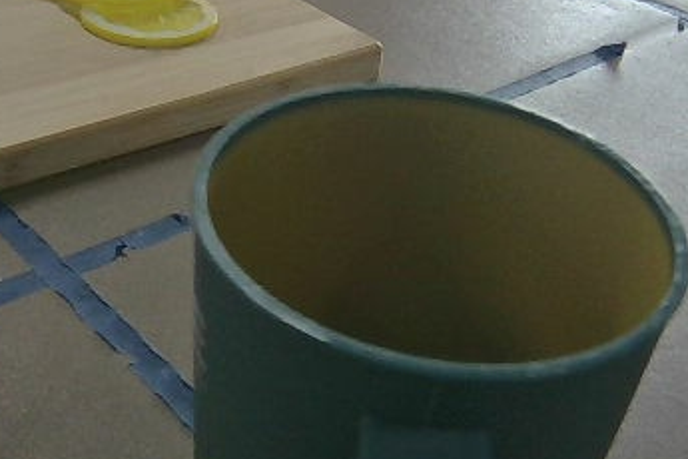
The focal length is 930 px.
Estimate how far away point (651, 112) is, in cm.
41.1
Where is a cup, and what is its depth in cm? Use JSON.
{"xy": [441, 282], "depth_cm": 20.3}
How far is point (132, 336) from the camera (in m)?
0.260
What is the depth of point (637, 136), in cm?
39.0
